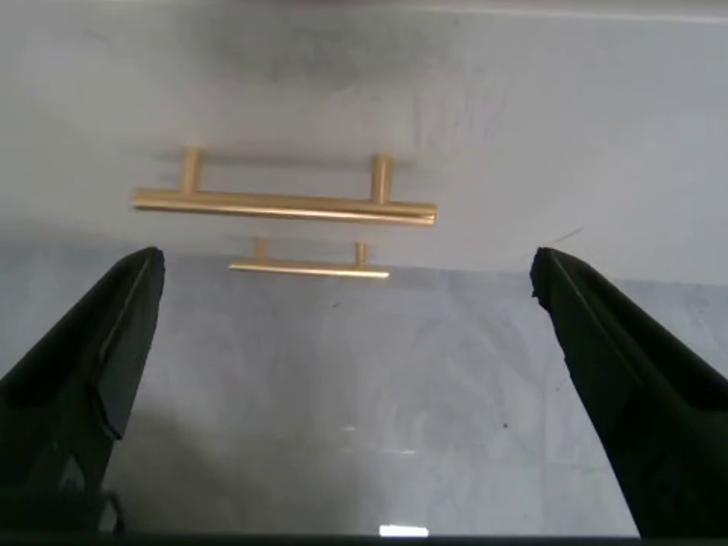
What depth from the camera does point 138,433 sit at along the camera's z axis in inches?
25.89

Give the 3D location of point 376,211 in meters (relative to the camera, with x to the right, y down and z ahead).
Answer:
(0.006, -0.032, 0.266)

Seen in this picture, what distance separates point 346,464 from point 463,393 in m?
0.183

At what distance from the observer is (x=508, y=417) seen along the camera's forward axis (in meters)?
0.689

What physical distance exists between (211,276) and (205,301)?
1.36 inches

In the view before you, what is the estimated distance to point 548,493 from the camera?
0.688m

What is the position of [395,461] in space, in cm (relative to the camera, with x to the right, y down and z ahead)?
(4.0, 25.2, 67.4)

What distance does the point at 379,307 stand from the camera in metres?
0.687

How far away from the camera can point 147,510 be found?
0.650 meters

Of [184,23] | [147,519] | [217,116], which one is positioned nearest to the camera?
[184,23]

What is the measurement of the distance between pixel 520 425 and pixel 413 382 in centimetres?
15.3

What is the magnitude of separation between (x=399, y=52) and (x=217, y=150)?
121mm

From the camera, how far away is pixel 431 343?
68.8 cm

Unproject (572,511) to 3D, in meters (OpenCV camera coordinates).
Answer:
(0.274, 0.317, 0.689)

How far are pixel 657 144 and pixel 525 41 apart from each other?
0.369 feet

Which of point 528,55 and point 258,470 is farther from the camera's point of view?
point 258,470

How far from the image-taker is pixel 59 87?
0.192 meters

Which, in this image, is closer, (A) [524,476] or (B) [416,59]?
(B) [416,59]

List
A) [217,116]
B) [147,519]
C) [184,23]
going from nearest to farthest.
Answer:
[184,23]
[217,116]
[147,519]

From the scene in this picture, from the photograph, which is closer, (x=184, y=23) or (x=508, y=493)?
(x=184, y=23)

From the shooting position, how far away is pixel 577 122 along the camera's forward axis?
21.2cm

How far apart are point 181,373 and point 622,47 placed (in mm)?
634

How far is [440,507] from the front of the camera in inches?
26.54
